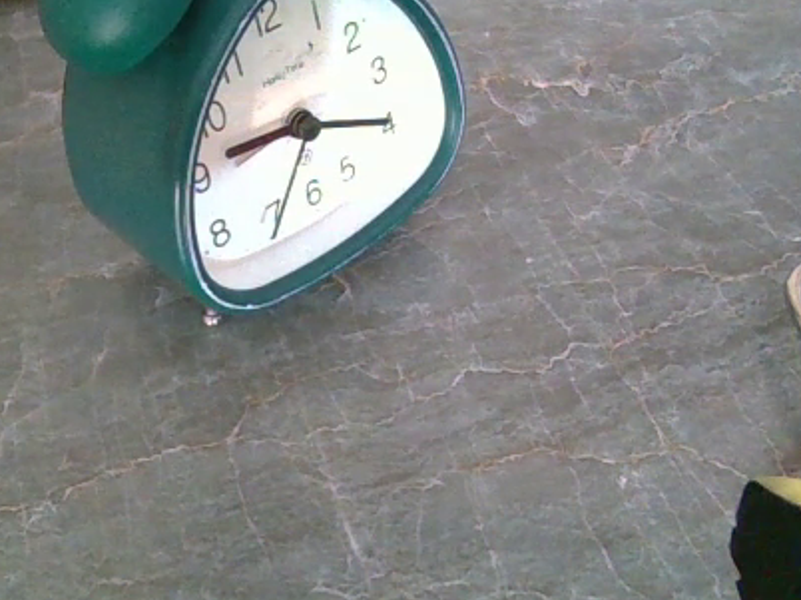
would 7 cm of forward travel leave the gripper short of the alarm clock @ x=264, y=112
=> yes
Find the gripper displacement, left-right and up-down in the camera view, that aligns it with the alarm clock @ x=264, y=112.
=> left 1.8 cm, then up 2.1 cm
